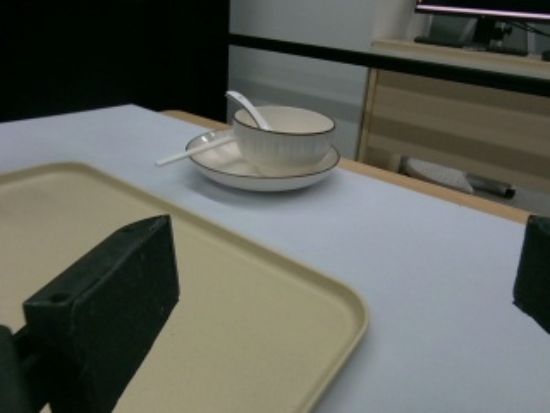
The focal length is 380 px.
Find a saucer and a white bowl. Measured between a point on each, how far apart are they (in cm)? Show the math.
Saucer: at (250, 179), depth ≈ 37.4 cm
White bowl: at (286, 150), depth ≈ 38.3 cm
Offset across the image ≈ 4.7 cm
Depth offset = 38.3 − 37.4 = 0.9 cm
Distance = √(offset across the image² + depth offset²) = √(4.7² + 0.9²) = 4.8 cm
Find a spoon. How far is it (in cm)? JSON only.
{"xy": [232, 95], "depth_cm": 44.5}
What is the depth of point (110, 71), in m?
1.163
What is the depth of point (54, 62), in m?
1.020
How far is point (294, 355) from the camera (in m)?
0.216
